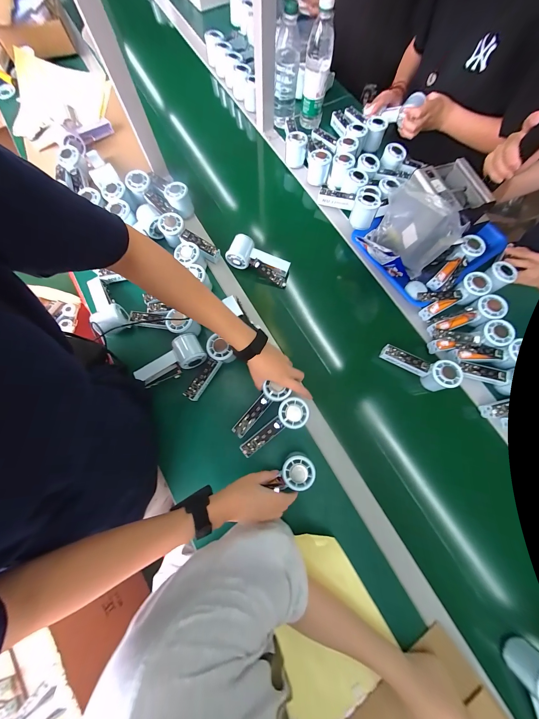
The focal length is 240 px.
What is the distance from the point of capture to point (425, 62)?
0.73 m

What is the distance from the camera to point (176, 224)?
21.63 inches

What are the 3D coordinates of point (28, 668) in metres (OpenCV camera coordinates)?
(-0.696, 0.895, 0.691)

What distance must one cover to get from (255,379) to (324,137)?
0.71 m

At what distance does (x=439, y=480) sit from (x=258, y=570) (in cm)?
175.0

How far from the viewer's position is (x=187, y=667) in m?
0.19

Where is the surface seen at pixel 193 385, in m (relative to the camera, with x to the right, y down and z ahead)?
(-0.156, 0.052, 0.489)

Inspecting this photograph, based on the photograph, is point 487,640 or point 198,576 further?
point 487,640

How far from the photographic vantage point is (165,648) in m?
0.19

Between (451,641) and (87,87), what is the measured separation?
64.78 inches

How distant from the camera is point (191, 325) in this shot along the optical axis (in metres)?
0.51

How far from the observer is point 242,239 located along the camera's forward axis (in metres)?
0.56

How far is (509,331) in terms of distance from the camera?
49.6 centimetres

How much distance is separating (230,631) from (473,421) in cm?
202.1

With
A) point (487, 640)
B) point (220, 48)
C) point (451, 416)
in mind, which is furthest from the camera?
point (451, 416)

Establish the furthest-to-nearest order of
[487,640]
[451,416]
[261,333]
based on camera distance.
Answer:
[451,416]
[487,640]
[261,333]

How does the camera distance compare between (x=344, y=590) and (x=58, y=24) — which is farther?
(x=58, y=24)

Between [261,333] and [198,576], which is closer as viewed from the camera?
[198,576]

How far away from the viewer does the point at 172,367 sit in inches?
20.13

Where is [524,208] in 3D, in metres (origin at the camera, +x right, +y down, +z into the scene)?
(1.261, -0.747, 1.181)

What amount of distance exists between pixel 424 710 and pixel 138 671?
1.454ft

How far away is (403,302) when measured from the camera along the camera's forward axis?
58.5 centimetres

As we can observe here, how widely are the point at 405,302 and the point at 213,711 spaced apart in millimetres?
685
